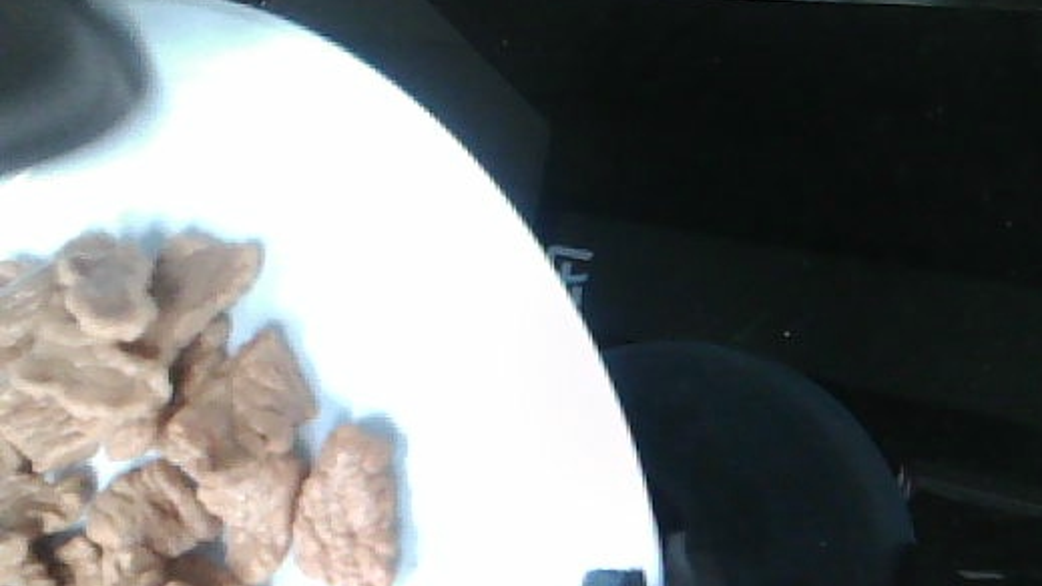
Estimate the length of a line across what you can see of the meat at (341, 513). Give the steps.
Real size ≈ 1.4 cm
Endpoints: (296, 513), (396, 513)
Apparent size = 396 - 296 = 100 px
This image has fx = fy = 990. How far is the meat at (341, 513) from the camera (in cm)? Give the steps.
Distance = focal length · real size / apparent size = 990 · 1.4 / 100 = 13.9 cm
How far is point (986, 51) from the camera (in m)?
0.229
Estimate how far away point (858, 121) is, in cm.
23.7
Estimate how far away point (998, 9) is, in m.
0.230
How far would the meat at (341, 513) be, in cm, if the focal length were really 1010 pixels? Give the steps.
Distance = focal length · real size / apparent size = 1010 · 1.4 / 100 = 14.1 cm
